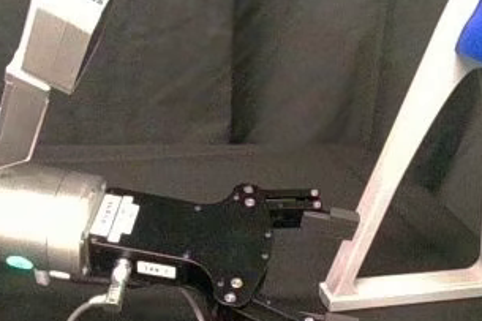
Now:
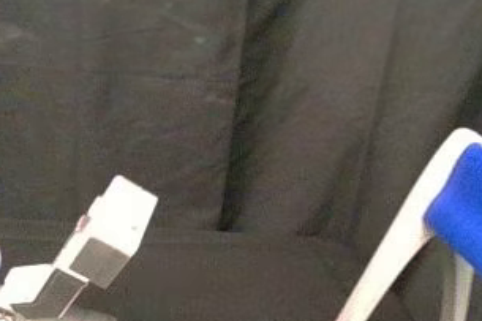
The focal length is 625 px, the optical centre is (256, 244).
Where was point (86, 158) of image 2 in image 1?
hidden
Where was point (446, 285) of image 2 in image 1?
out of view
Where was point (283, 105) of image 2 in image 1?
out of view
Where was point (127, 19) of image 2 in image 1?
out of view
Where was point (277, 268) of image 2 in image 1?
[296, 173]
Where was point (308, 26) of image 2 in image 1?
out of view
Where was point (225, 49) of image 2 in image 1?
out of view
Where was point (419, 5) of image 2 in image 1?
out of view
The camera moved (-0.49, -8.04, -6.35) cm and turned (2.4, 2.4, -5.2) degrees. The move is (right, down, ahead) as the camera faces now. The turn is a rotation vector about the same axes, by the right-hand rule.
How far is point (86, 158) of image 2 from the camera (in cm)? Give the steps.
In image 1: hidden, so can't triangulate
Depth by eye ≈ 78.4 cm
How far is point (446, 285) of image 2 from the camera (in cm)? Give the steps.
In image 1: out of view, so can't triangulate
Depth by eye ≈ 54.3 cm
